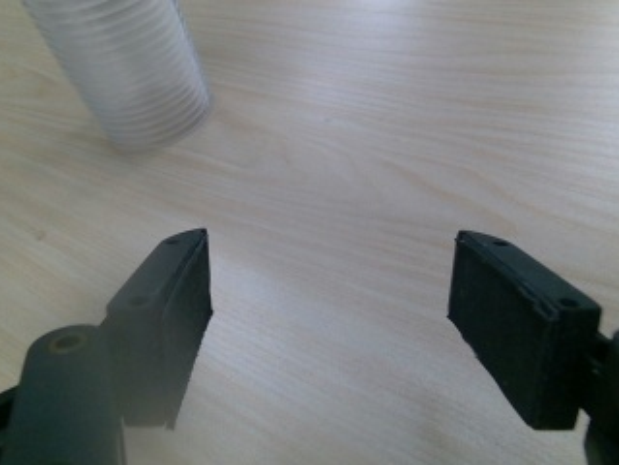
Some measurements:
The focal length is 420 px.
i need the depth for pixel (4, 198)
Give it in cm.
About 23.0 cm

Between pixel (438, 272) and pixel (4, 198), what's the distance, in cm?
About 23.4 cm

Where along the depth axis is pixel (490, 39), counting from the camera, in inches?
About 10.3 in

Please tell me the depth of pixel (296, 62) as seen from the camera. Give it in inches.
About 10.8 in

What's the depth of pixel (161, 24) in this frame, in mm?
About 205 mm

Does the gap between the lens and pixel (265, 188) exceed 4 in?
Yes

